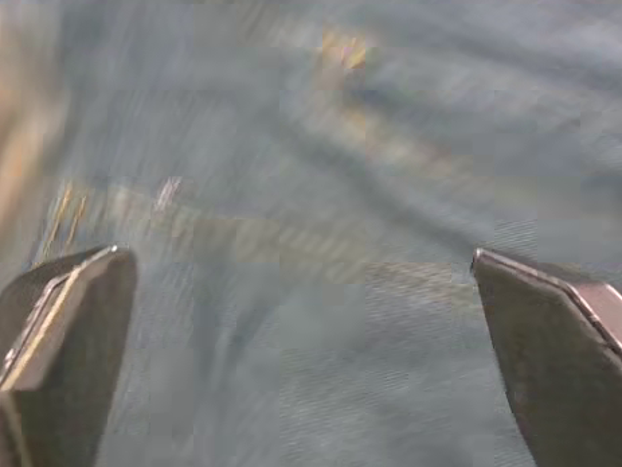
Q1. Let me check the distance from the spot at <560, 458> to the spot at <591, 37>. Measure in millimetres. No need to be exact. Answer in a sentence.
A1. A straight line from the spot at <560, 458> to the spot at <591, 37> would be 185 millimeters long.

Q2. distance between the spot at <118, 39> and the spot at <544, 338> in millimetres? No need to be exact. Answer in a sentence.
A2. The spot at <118, 39> and the spot at <544, 338> are 194 millimeters apart.

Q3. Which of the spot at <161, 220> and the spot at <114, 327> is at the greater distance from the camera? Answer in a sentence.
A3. Ranking the spot at <161, 220> and the spot at <114, 327> by depth, the farther comes out as the spot at <161, 220>.

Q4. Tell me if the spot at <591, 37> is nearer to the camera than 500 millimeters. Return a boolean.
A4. true

